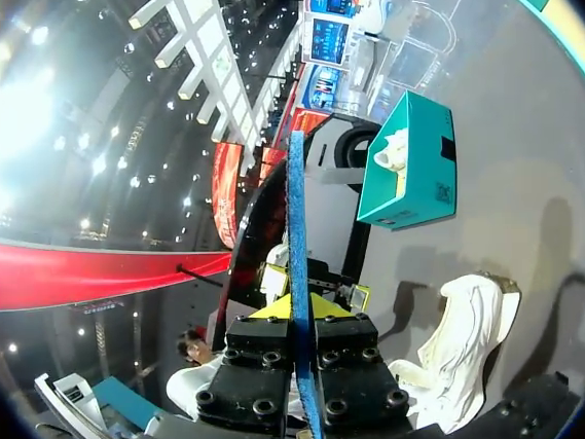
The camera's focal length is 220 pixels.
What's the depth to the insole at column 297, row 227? approx. 0.09 m
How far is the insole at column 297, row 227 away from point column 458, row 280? approx. 0.26 m
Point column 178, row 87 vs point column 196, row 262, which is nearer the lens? point column 178, row 87
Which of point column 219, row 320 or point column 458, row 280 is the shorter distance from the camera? point column 458, row 280
